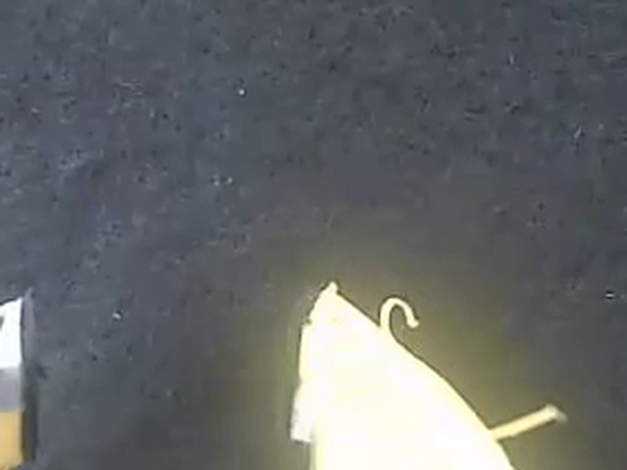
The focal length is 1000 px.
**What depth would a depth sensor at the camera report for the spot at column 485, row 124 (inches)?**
7.5 in

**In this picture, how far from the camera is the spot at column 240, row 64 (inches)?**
7.4 in

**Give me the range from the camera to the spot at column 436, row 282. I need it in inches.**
7.0 in

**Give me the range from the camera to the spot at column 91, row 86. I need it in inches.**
7.1 in

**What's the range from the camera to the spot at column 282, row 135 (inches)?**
7.2 in

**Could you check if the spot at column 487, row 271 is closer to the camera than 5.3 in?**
No

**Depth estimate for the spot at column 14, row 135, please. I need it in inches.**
6.9 in

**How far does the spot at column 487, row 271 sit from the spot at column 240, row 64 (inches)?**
2.3 in

